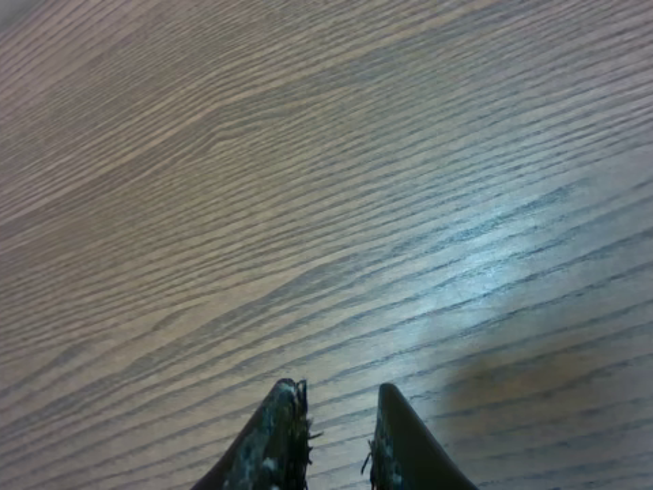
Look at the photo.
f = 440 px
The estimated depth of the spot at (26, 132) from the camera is 30.9 cm.
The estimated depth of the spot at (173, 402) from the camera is 22.7 cm.
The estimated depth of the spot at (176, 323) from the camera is 23.4 cm.
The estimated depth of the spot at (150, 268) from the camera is 24.6 cm.
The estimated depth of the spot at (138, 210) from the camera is 25.7 cm.
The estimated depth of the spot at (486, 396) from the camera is 16.9 cm.
